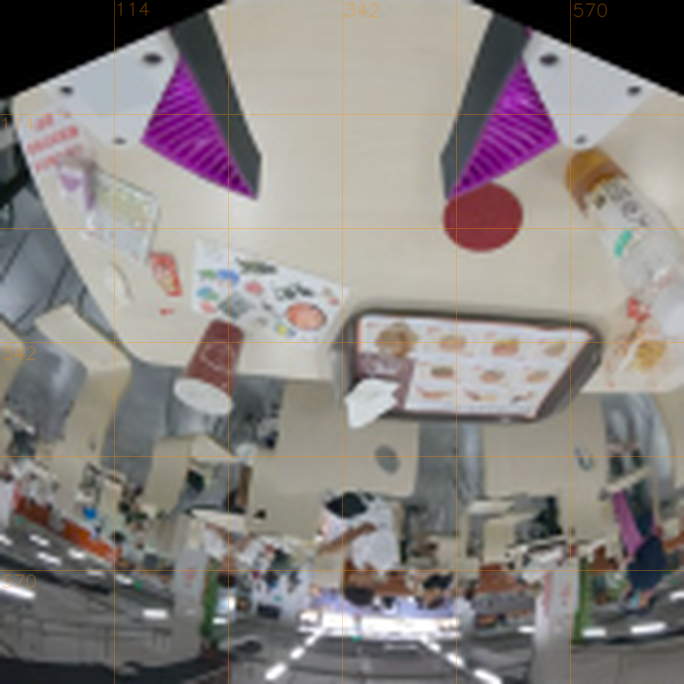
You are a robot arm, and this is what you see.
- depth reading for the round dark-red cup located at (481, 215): 37.7 centimeters.
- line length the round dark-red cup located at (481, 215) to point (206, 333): 42.5 centimeters.
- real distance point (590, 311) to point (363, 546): 233.6 centimeters.
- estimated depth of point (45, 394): 312.5 centimeters.
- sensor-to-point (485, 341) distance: 53.6 centimeters.
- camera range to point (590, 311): 46.7 centimeters.
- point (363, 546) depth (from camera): 230.6 centimeters.
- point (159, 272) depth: 50.4 centimeters.
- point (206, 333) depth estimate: 56.7 centimeters.
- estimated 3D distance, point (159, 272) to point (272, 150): 26.7 centimeters.
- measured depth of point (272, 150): 34.8 centimeters.
